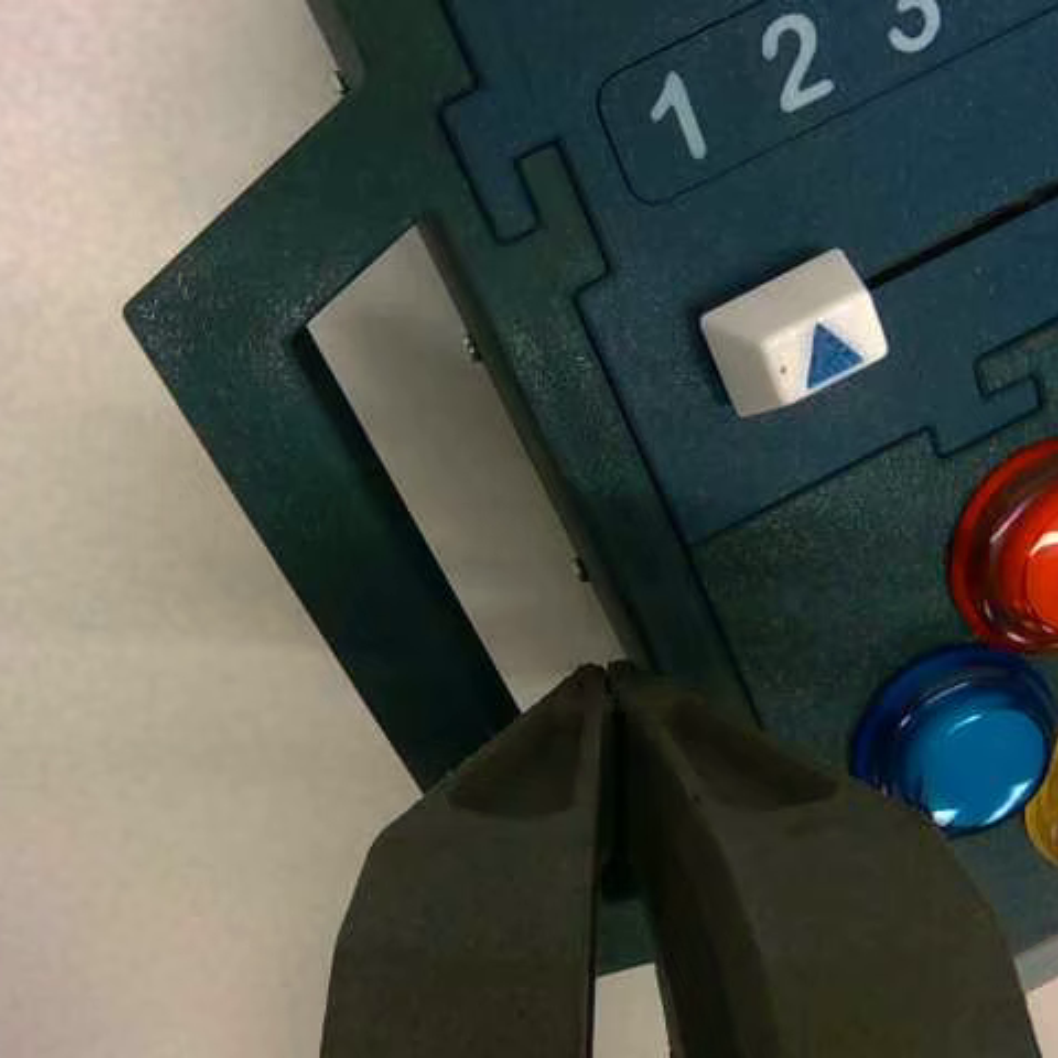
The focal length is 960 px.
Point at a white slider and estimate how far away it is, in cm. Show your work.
Location: (792, 331)
Edges: (716, 374), (872, 296)
Apparent span = sqrt((872 - 716)**2 + (374 - 296)**2) = 174 px
Physical span ~ 1.9 cm
Depth = focal length * physical span / apparent span = 960 * 1.9 / 174 = 10.5 cm
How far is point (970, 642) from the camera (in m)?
0.141
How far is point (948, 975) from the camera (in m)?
0.069
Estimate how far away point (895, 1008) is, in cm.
6.9
